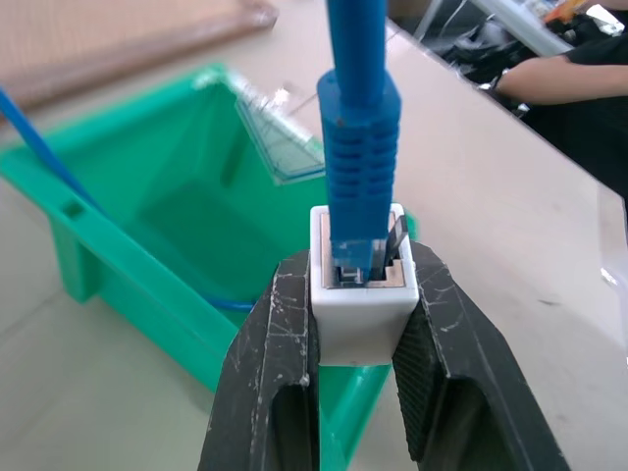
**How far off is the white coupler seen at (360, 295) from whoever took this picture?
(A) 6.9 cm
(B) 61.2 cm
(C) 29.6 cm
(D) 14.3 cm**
A

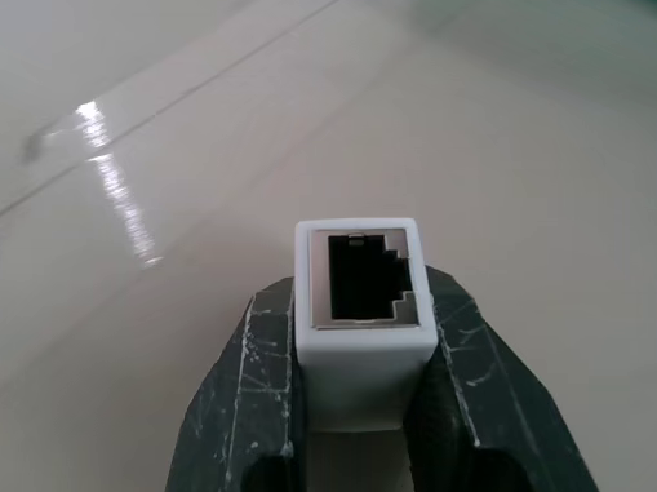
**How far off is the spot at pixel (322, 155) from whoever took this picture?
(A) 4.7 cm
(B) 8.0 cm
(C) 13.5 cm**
C

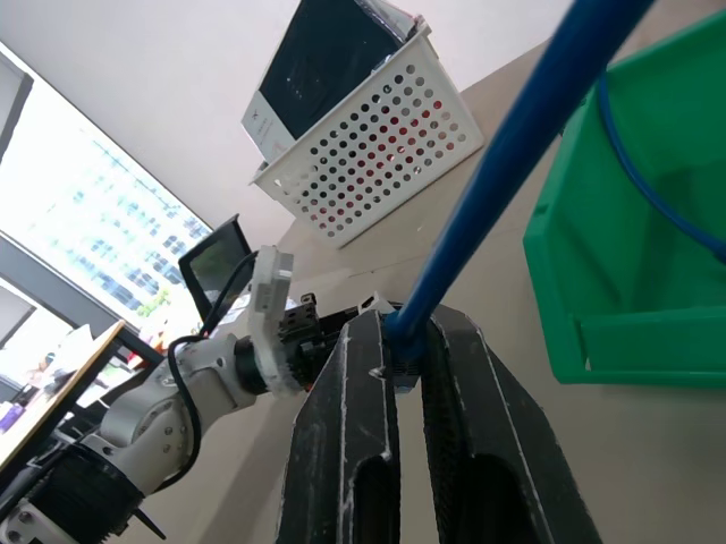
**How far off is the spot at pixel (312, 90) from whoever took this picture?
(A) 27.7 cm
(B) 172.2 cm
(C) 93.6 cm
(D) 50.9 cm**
D

